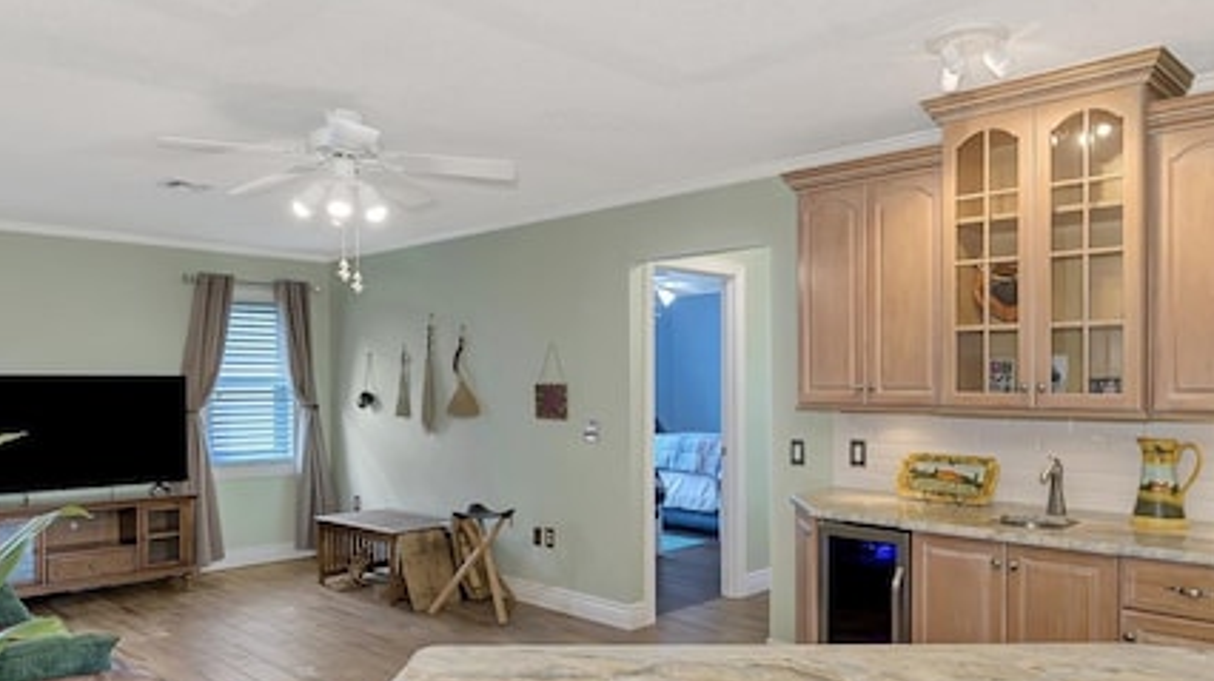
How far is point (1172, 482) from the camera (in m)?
3.33
